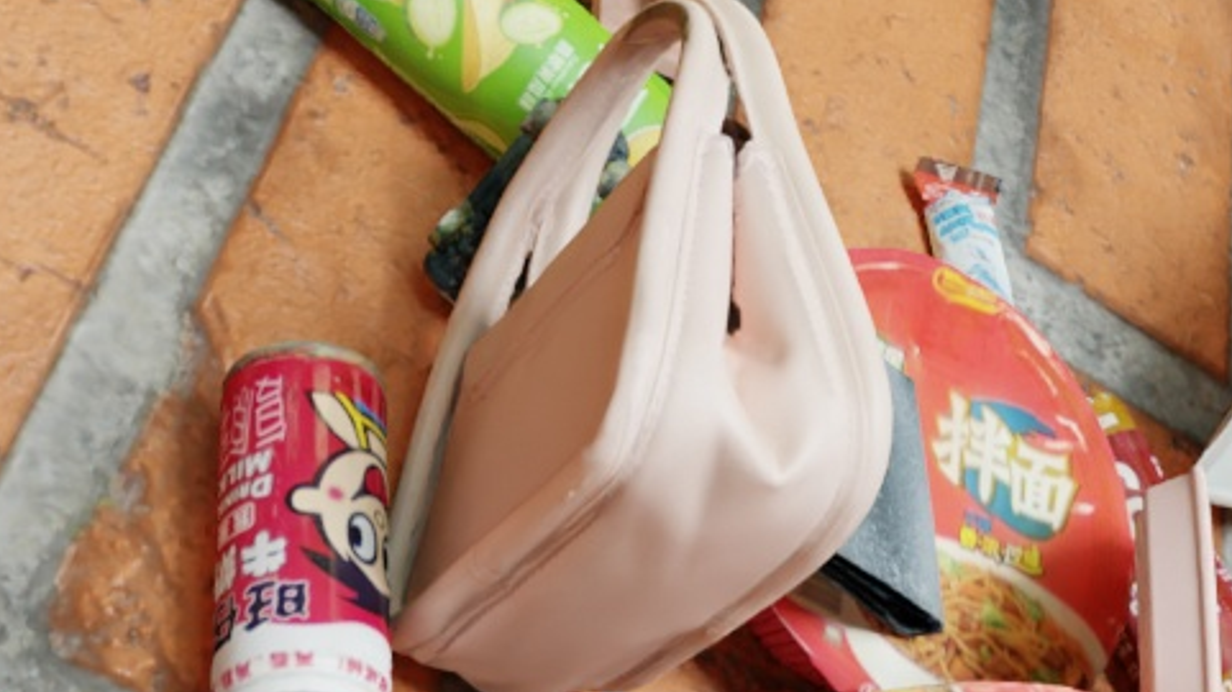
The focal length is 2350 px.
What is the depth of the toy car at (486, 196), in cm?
86.8
